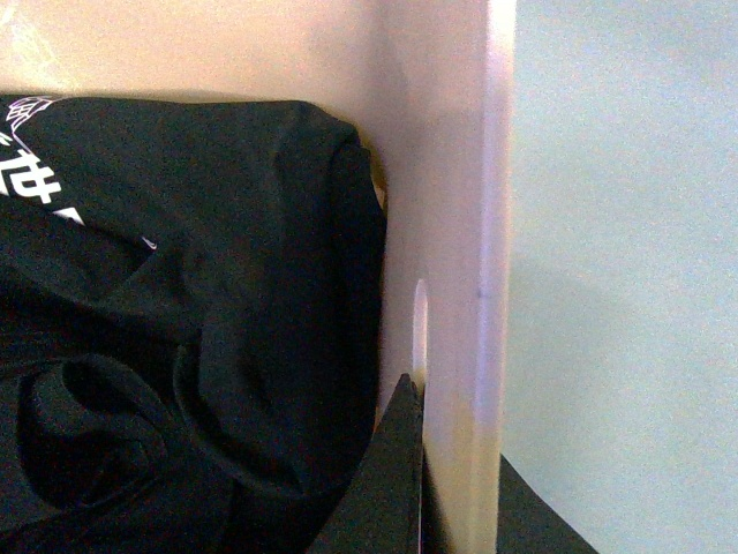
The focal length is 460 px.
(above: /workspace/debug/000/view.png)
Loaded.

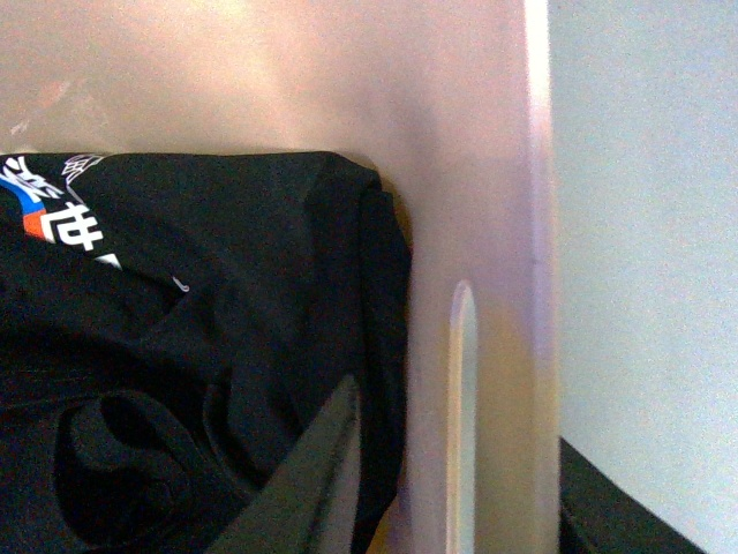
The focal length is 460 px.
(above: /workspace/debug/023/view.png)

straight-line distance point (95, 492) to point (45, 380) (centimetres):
6
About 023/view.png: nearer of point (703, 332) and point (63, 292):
point (63, 292)
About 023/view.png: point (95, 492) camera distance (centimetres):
20
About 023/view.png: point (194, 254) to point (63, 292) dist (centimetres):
8
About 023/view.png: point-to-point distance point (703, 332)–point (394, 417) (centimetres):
25
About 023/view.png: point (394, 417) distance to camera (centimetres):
18
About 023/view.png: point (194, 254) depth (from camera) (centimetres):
22
